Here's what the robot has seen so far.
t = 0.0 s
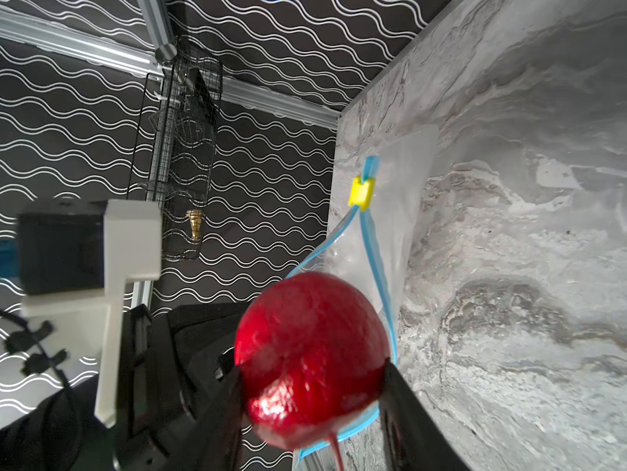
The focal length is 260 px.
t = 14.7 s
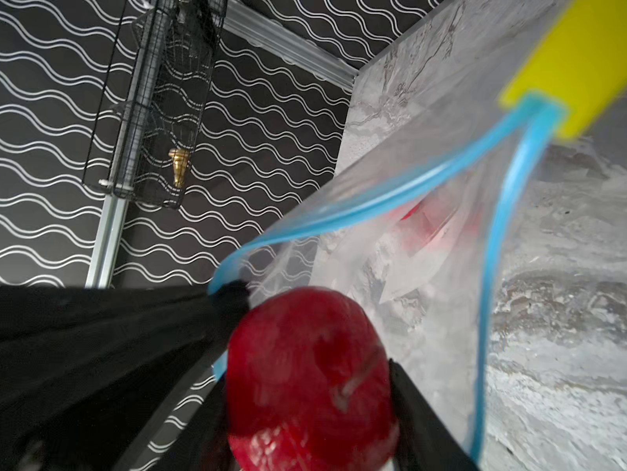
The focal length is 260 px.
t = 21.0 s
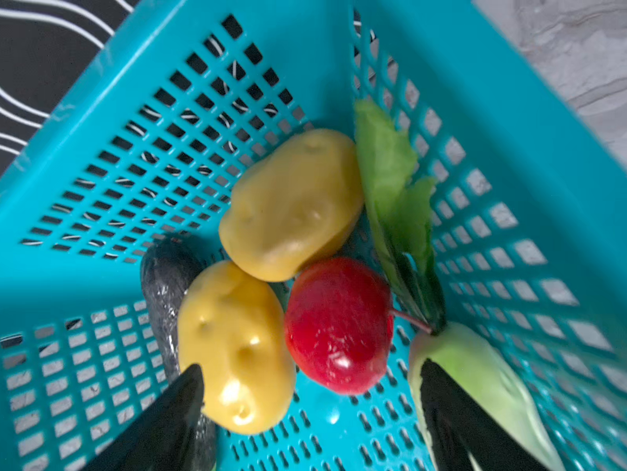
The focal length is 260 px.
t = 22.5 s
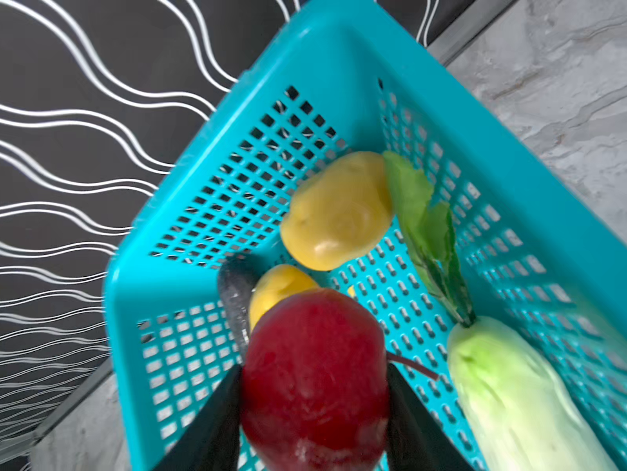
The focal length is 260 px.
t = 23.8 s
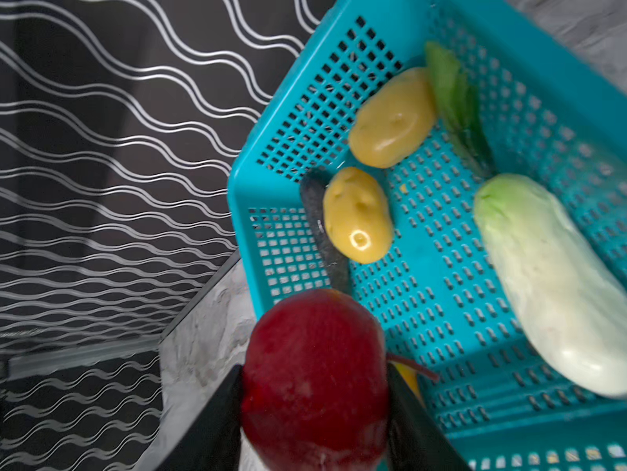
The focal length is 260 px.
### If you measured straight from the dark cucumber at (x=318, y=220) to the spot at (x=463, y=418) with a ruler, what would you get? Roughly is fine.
Just about 212 mm.

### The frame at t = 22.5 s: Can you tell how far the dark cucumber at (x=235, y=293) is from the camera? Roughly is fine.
It's 224 mm away.

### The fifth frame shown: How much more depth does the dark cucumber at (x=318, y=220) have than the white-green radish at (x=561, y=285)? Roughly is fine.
The gap is 151 mm.

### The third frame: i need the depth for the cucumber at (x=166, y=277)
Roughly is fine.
Close to 173 mm.

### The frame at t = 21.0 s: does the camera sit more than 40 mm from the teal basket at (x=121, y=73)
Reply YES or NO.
YES.

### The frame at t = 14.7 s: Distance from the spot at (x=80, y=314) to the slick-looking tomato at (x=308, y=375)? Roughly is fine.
It's about 65 mm.

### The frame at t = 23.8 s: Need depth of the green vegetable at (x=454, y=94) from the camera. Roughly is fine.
Roughly 174 mm.

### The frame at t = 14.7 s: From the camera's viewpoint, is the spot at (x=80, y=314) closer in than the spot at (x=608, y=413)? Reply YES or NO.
YES.

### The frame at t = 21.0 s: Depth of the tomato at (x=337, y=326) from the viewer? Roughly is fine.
I'd say 114 mm.

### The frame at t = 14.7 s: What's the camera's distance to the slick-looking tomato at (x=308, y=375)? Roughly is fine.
Its depth is about 72 mm.

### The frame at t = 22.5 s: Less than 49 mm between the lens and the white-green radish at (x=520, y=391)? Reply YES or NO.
NO.

